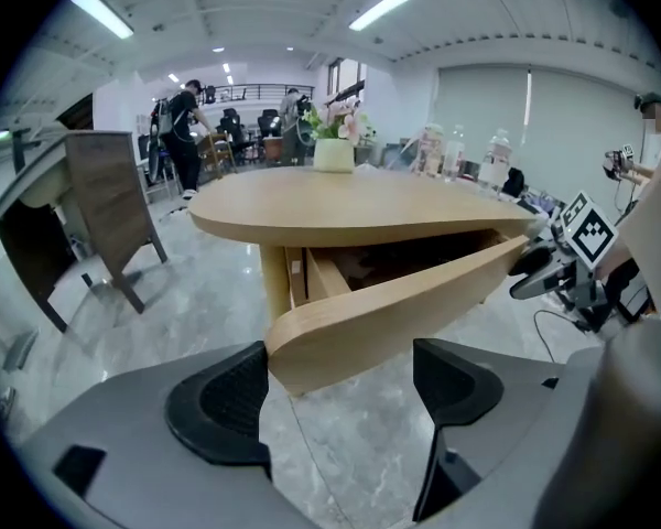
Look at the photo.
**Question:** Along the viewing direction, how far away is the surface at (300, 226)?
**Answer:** 11 centimeters

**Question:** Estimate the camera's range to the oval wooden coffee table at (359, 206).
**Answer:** 15 centimeters

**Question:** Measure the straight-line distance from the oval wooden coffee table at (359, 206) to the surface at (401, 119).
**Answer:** 420 centimeters

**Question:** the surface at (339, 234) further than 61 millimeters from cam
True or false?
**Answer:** True

